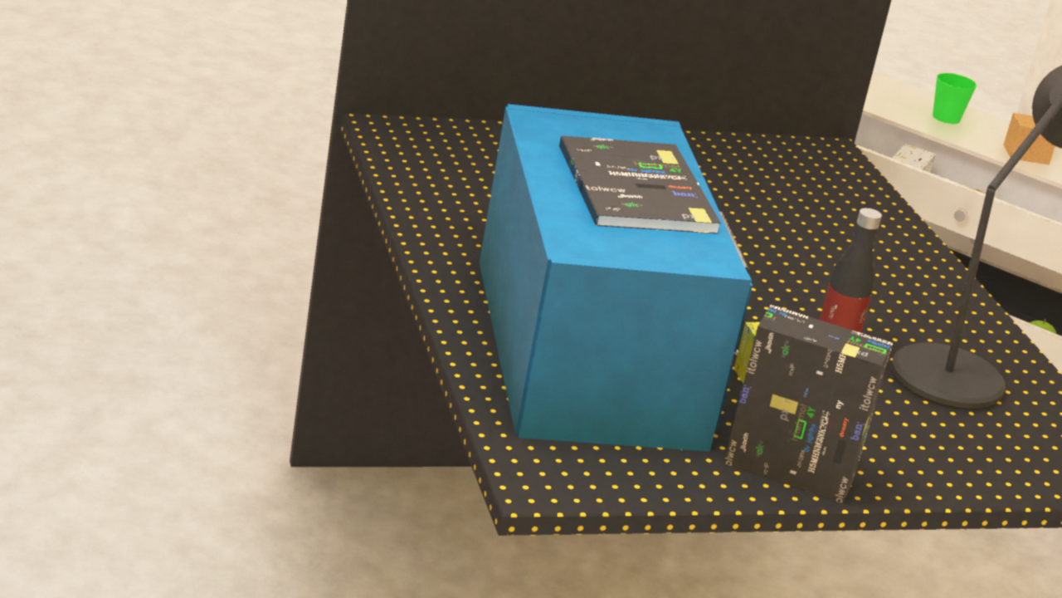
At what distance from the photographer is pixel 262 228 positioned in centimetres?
442.2

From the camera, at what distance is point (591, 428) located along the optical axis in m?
2.480

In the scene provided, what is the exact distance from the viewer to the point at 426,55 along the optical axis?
3267mm

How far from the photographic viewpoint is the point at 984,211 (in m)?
2.615

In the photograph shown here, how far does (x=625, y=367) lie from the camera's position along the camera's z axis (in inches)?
96.18

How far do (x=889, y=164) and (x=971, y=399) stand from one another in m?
1.319

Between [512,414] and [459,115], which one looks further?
[459,115]

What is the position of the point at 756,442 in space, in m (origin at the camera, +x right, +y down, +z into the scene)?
(0.282, 0.179, 2.470)

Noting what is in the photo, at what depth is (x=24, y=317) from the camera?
12.848ft

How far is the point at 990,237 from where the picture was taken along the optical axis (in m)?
3.901

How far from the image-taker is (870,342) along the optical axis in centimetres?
241.5

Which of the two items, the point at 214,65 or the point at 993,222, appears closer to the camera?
the point at 993,222

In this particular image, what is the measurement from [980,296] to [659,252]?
825 millimetres

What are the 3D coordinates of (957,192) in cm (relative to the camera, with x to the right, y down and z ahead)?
(84.4, -21.1, 390.9)

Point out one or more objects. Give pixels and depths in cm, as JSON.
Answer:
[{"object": "book", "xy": [638, 185], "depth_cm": 256.0}, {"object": "box", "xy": [806, 403], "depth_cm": 242.3}]

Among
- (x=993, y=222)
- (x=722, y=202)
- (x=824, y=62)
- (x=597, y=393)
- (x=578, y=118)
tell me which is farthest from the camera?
(x=993, y=222)

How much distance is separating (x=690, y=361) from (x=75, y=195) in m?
2.333

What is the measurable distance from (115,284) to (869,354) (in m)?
2.128
